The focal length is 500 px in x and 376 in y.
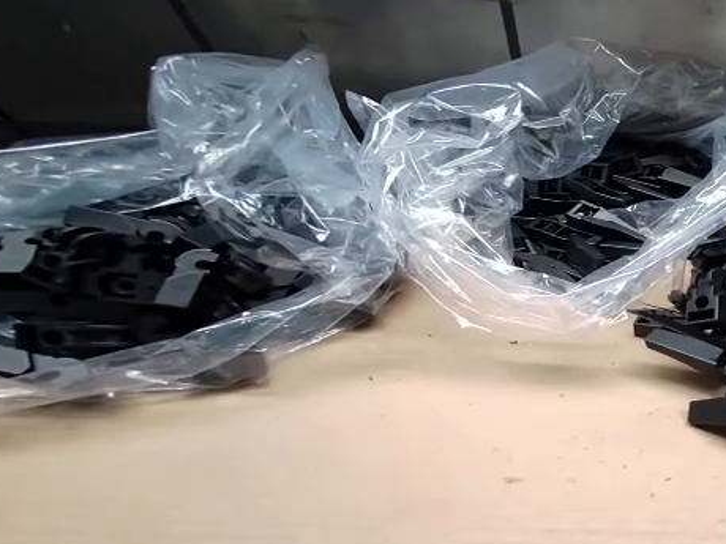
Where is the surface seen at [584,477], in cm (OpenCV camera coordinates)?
(7.1, 10.5, 18.0)

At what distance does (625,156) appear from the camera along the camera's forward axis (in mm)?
381

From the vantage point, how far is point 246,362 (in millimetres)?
294

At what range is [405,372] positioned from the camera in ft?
0.91

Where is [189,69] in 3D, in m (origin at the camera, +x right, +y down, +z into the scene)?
(-0.074, -0.138, 0.396)

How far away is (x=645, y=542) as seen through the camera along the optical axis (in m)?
0.14

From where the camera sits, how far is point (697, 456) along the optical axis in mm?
166

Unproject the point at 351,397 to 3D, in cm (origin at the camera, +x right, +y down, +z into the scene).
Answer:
(-1.0, 7.7, 27.2)

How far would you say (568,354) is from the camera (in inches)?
9.88

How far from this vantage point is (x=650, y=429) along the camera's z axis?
188 millimetres

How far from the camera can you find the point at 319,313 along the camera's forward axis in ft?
0.88

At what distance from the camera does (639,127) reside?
404 millimetres
